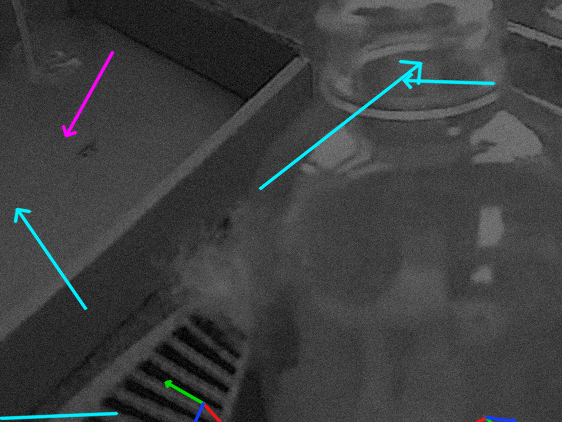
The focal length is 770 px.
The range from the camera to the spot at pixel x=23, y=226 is 285mm.
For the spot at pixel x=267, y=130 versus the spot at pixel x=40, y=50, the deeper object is the spot at pixel x=40, y=50.
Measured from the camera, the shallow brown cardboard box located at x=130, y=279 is 248mm away.
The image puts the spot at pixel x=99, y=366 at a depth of 250mm.
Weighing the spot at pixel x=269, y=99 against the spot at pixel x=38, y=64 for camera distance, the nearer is the spot at pixel x=269, y=99.
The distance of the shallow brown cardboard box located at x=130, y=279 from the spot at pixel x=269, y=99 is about 73mm.
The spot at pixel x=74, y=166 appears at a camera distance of 301mm.
